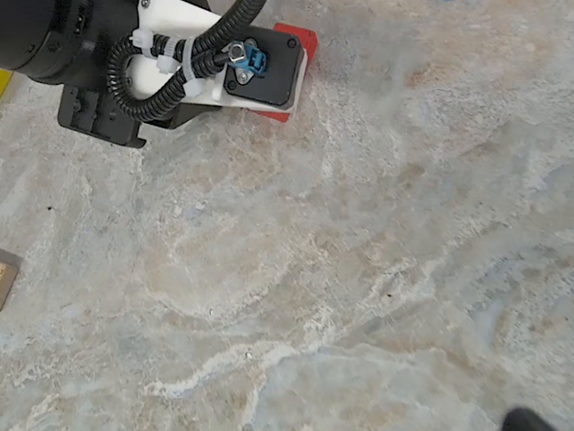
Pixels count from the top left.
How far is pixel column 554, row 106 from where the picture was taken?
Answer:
34.0 centimetres
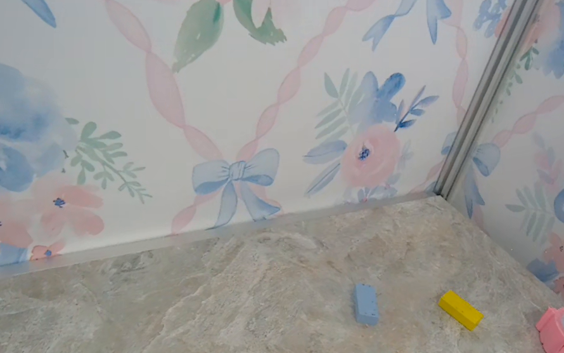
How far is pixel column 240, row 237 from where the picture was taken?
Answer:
64.5 centimetres
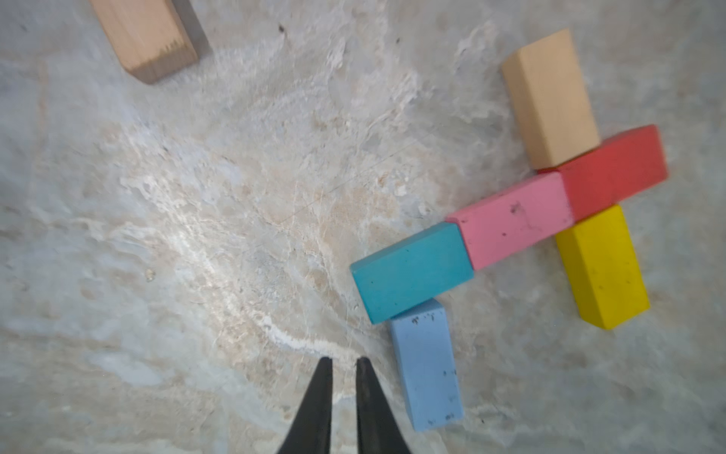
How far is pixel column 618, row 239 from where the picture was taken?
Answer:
14.0 centimetres
